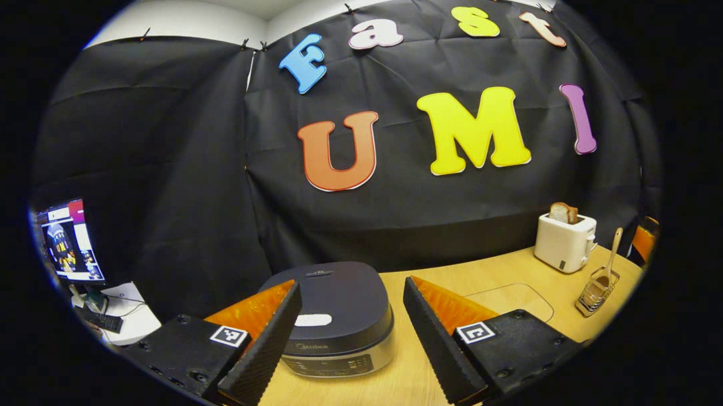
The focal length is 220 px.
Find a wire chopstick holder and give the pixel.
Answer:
(593, 294)

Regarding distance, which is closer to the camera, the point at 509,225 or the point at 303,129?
the point at 509,225

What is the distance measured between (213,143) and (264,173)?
0.280 metres

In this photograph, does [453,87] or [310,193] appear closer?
[453,87]

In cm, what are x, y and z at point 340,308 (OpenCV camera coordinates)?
(-2.6, 15.5, 24.0)

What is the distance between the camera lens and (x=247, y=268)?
2.497ft

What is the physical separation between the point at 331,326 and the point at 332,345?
29mm

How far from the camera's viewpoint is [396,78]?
1.969 feet

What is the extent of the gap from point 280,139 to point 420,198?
1.957 ft

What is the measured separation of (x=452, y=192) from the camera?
1.972 ft

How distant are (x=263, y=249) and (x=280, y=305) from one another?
82.5cm

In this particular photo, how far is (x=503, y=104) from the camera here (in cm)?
47.1

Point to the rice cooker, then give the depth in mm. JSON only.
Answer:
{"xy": [337, 316], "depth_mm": 222}

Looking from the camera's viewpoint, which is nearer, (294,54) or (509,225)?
(509,225)

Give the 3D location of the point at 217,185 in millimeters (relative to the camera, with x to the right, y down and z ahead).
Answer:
(-577, -74, 703)

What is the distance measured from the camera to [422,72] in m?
0.558

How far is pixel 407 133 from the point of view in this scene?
0.626 meters

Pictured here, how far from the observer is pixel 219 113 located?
69.5 centimetres

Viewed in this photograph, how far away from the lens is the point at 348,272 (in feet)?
1.131

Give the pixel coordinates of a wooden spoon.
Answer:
[608,260]
